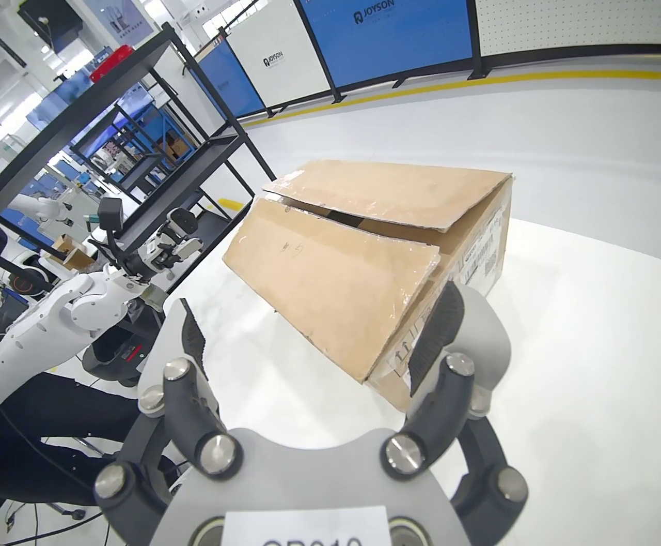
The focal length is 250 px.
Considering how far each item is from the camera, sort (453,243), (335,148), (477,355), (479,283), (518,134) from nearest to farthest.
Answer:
1. (477,355)
2. (453,243)
3. (479,283)
4. (518,134)
5. (335,148)

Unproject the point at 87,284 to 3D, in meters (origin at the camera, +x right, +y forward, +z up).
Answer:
(-0.431, 0.427, -0.029)

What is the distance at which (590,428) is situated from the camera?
22.3 cm

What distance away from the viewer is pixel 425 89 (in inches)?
82.49

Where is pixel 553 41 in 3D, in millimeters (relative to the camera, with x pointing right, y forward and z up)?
(1440, 1413, 1458)

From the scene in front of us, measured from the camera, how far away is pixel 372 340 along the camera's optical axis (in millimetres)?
196

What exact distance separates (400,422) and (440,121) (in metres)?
2.007

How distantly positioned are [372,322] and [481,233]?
132 millimetres

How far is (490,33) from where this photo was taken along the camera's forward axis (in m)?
1.597

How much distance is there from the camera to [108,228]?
0.398 meters

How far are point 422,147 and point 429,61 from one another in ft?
3.285

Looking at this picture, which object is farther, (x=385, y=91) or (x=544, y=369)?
(x=385, y=91)

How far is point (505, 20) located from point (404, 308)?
2.390 metres

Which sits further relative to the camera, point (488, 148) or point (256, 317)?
point (488, 148)

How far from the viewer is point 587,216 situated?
36.48 inches

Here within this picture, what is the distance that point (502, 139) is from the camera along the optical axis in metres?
1.369

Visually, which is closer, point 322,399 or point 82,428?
point 322,399

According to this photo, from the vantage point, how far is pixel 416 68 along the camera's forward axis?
2102 mm

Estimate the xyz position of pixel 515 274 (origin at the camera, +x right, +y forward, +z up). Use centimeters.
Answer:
(25.6, 33.8, -1.0)

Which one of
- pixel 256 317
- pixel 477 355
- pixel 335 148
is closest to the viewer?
pixel 477 355

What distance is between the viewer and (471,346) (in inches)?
3.17

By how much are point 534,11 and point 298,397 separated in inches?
95.81

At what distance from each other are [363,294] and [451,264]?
0.252 ft
